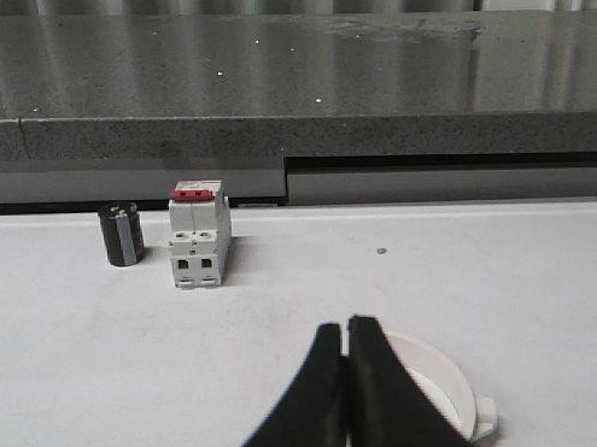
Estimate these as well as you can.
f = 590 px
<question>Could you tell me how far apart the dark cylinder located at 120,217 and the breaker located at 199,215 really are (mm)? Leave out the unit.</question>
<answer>72</answer>
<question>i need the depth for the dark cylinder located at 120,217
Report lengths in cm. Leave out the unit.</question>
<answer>47.4</answer>
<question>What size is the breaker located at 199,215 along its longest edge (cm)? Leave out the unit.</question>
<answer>8.2</answer>
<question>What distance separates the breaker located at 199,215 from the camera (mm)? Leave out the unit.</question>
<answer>451</answer>
